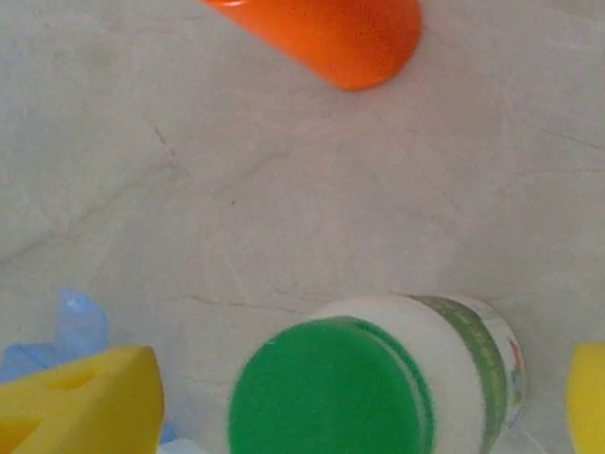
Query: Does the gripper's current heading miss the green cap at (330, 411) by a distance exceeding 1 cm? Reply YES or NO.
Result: YES
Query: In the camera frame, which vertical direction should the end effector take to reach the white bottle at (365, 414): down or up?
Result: down
